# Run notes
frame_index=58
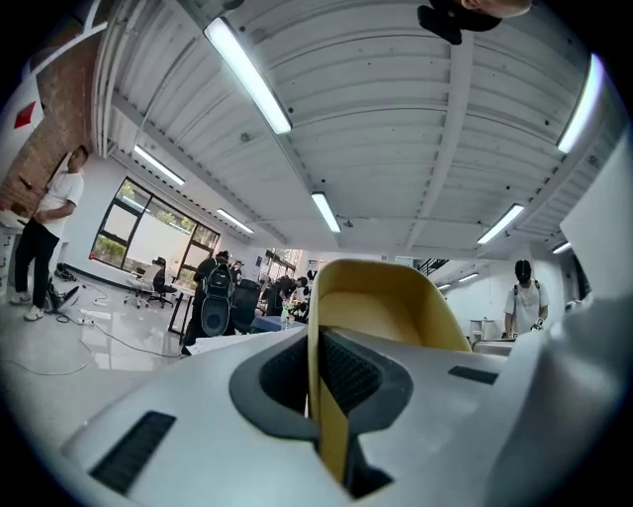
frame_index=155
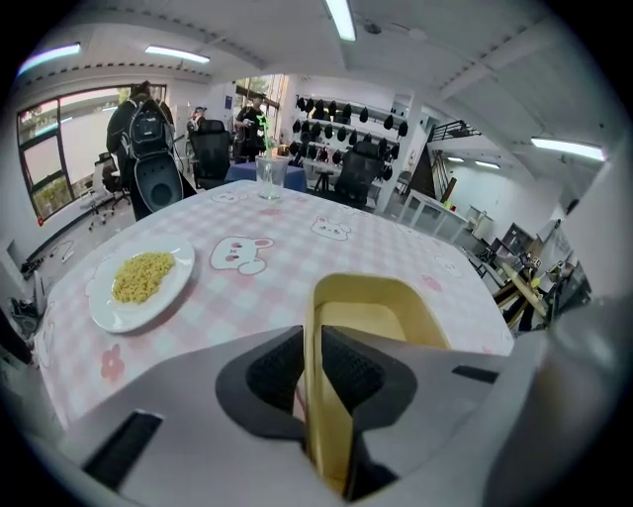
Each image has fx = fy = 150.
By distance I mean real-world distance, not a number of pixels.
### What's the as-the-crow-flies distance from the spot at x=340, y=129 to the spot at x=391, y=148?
0.95 m

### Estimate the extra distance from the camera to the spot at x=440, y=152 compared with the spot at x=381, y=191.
1.64 m

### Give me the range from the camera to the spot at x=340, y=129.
2.10 m

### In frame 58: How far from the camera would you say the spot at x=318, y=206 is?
2.38 m

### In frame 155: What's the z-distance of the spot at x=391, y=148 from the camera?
2.16 m

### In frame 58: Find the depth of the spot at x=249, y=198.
3.15 m

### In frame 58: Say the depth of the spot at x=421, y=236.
3.18 m

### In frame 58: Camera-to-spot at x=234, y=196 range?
3.14 m

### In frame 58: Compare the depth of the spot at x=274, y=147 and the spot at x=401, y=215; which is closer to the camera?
the spot at x=274, y=147

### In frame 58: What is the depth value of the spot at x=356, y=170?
1.97 m

